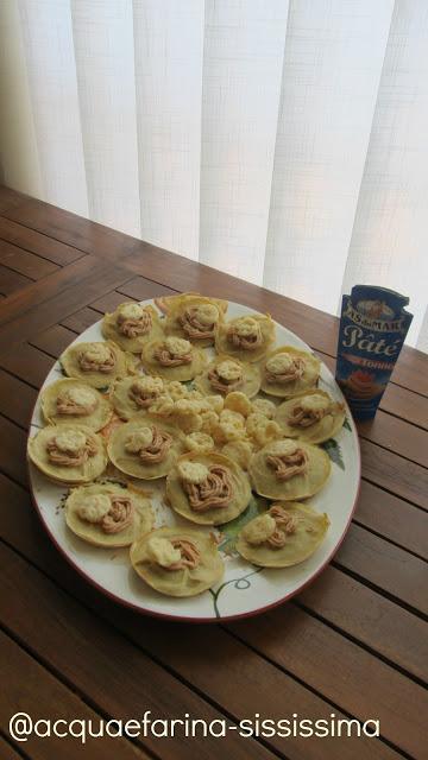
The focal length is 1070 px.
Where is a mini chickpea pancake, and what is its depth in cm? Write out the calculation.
Position in the image: (283, 534)
Opposite edges: (237, 550), (328, 519)
Size in the image = √((328 - 237)² + (550 - 519)²) = 96 px
True size ≈ 7.7 cm
Distance from the camera = focal length × true size / size in the image = 1070 × 7.7 / 96 = 85.8 cm
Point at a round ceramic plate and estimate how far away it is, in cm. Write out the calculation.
Position in the image: (238, 571)
Opposite edges: (64, 552), (354, 502)
Size in the image = √((354 - 64)² + (552 - 502)²) = 294 px
True size ≈ 23.2 cm
Distance from the camera = focal length × true size / size in the image = 1070 × 23.2 / 294 = 84.4 cm
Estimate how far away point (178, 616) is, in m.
0.809
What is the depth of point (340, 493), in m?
0.897
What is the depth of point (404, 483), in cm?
94.6
